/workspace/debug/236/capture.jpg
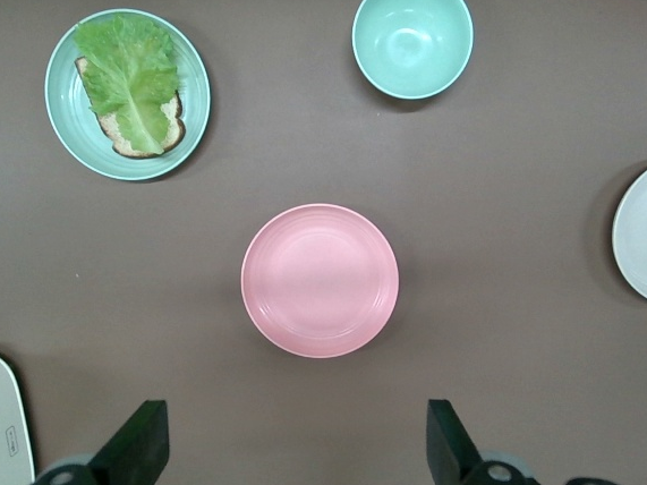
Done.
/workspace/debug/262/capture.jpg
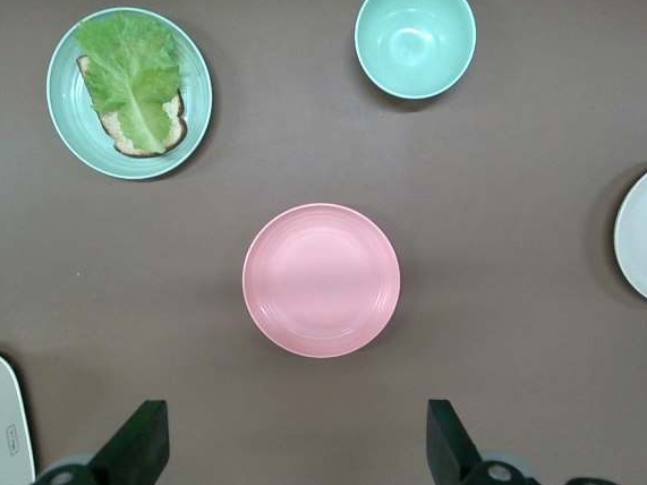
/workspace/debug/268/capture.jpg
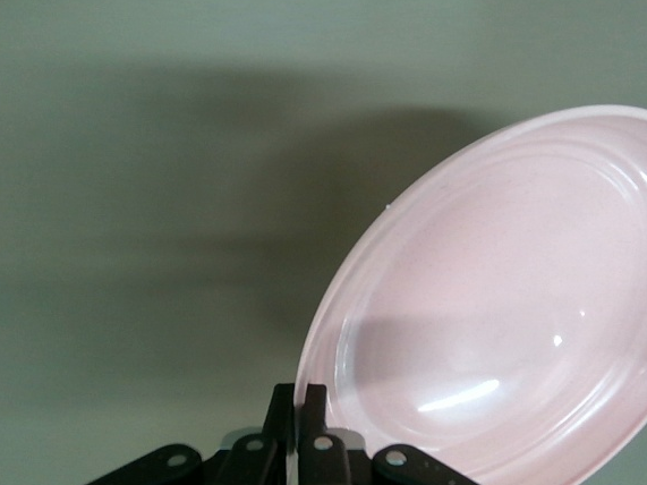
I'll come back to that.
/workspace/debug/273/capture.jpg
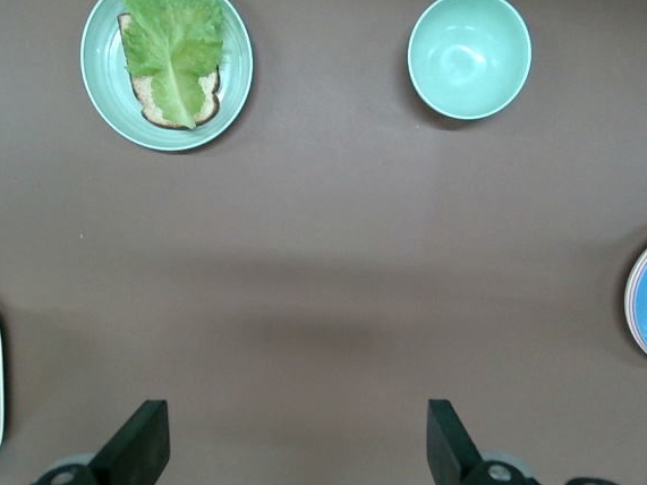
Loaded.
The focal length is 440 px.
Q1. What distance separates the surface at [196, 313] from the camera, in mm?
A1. 573 mm.

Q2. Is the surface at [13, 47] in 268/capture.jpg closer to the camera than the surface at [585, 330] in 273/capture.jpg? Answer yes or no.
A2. Yes.

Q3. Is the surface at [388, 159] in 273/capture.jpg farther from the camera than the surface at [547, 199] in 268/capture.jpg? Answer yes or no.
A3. Yes.

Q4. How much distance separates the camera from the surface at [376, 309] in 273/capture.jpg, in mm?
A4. 568 mm.

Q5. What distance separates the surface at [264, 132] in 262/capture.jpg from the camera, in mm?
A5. 555 mm.

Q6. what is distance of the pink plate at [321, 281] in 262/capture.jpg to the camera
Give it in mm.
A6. 575 mm.

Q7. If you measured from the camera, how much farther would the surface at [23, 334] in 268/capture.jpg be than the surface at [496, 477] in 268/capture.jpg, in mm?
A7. 105 mm.

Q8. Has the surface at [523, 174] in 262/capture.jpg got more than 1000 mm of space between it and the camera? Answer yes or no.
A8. No.

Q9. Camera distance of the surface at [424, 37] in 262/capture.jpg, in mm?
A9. 525 mm.

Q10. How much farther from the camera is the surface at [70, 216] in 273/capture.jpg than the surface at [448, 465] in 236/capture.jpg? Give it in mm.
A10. 436 mm.

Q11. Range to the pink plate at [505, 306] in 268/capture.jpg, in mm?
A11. 166 mm.

